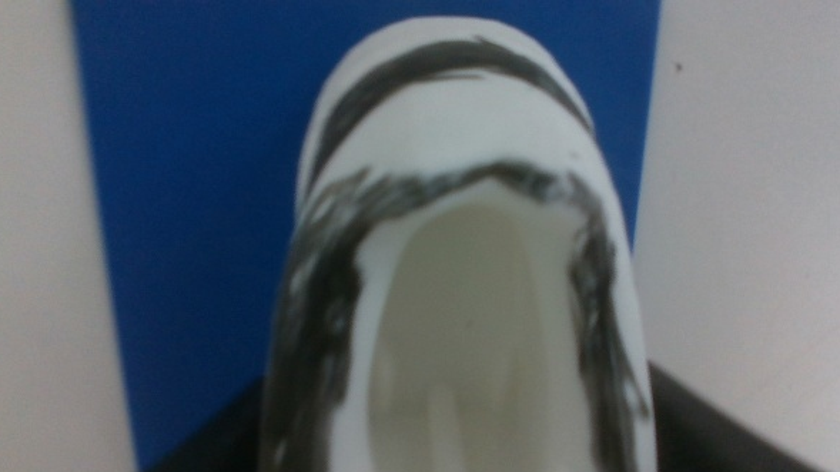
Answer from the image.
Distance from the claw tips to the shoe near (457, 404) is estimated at 0.01 meters.
